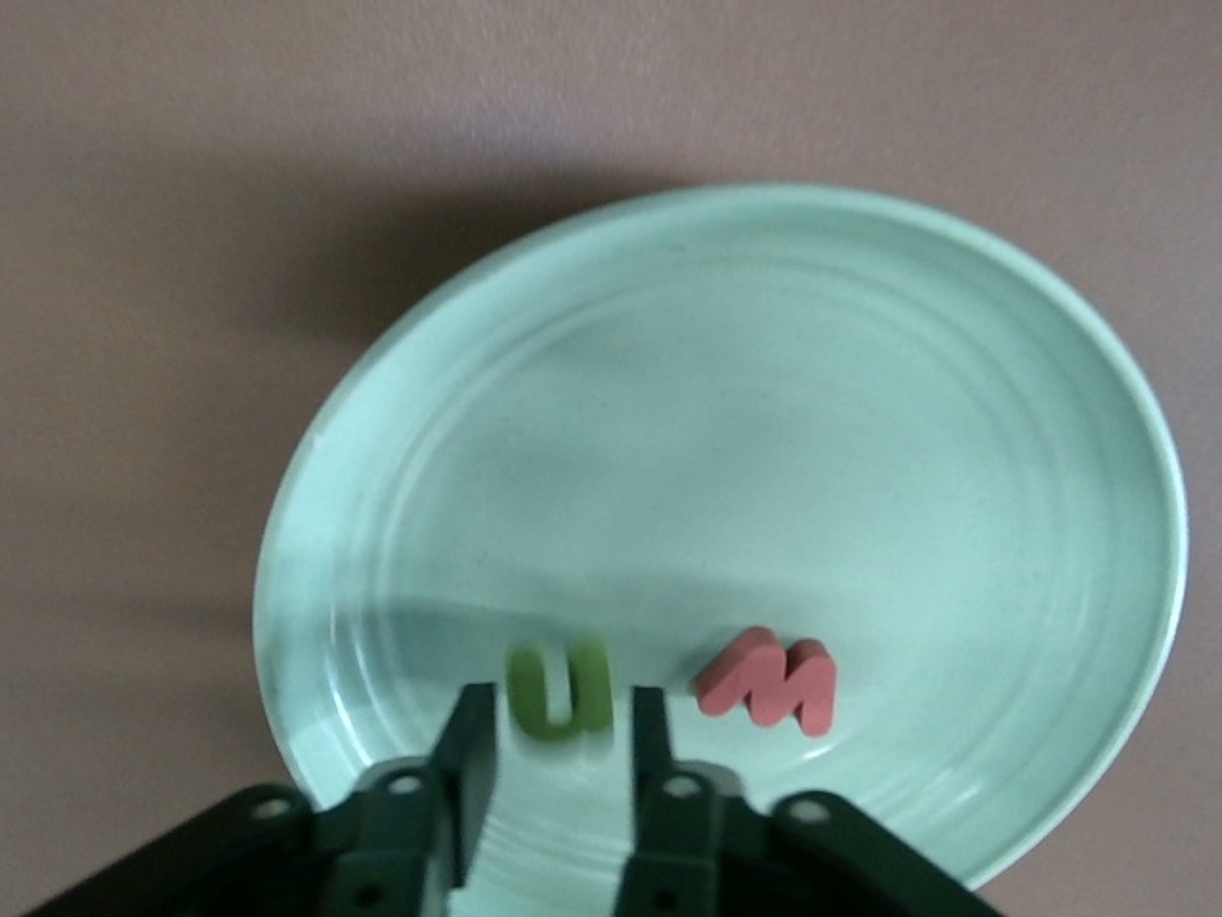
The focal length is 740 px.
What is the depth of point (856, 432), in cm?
16.6
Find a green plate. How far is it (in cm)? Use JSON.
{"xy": [802, 365], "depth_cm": 15.9}
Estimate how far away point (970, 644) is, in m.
0.19
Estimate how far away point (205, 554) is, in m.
0.17
